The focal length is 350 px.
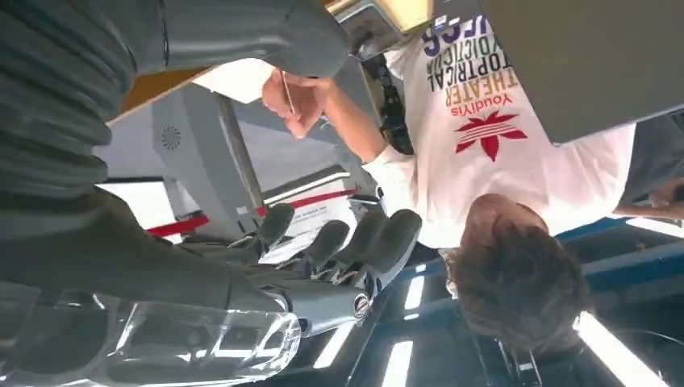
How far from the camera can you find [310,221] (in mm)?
7729

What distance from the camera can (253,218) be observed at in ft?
4.796

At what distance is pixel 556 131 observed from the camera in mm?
247
